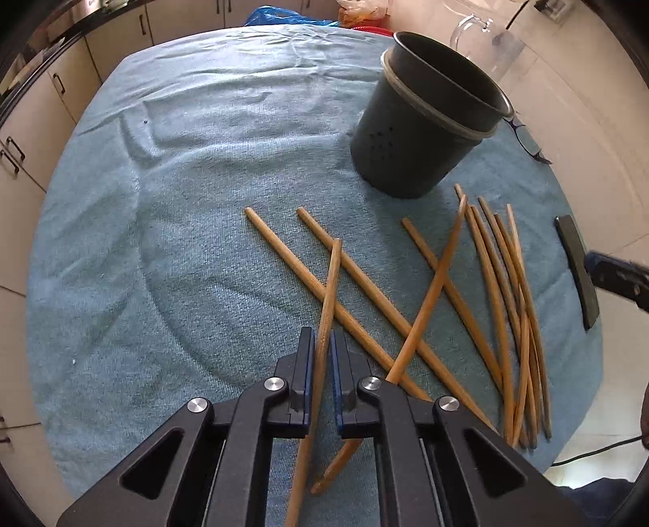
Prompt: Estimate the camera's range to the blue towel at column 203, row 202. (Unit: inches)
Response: Estimated at 5.7 inches.

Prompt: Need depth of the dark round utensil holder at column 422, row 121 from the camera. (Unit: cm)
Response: Approximately 10.4 centimetres.

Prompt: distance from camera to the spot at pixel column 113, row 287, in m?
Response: It's roughly 0.117 metres from the lens.

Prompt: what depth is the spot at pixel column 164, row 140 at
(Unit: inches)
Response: Roughly 6.1 inches.

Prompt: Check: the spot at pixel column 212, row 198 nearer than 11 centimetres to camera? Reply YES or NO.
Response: NO

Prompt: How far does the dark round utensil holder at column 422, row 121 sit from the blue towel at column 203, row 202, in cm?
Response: About 13.9 centimetres, straight-line.

